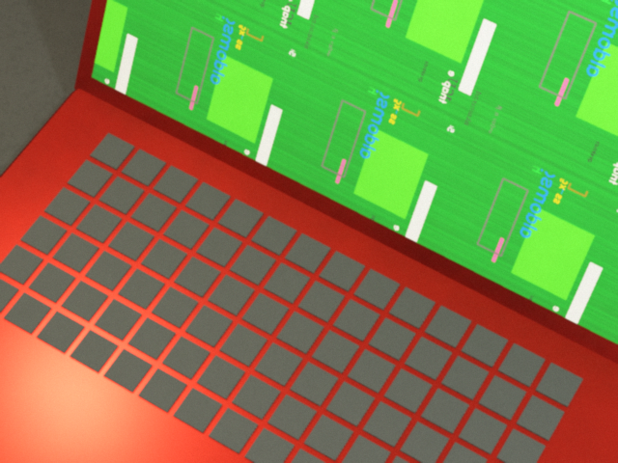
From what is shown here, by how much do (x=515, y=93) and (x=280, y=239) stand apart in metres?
0.137

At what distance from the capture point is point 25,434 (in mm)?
635

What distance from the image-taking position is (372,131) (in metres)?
0.664

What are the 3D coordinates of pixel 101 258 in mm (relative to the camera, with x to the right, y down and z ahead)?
(-99, 13, 681)

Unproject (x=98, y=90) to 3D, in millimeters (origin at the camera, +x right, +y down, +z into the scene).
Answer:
(-107, -72, 729)

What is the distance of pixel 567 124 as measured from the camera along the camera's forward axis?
0.619m

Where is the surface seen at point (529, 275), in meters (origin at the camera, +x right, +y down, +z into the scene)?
(0.101, 0.020, 0.655)

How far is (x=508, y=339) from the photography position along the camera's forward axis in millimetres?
659

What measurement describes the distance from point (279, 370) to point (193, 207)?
0.097 metres

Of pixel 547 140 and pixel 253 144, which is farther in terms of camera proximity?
pixel 253 144

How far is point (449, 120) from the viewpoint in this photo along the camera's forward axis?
64.4 cm

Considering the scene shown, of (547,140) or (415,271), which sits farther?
(415,271)

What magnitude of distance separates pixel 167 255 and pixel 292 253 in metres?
0.059

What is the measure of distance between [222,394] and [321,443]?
0.050 meters

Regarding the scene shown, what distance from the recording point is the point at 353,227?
69.0 centimetres

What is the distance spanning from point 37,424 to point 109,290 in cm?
7.3

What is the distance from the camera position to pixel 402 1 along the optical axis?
0.632m

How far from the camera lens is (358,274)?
26.61 inches

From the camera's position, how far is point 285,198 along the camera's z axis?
69.9 centimetres

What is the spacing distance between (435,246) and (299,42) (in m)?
0.115

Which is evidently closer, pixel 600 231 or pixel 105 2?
pixel 600 231
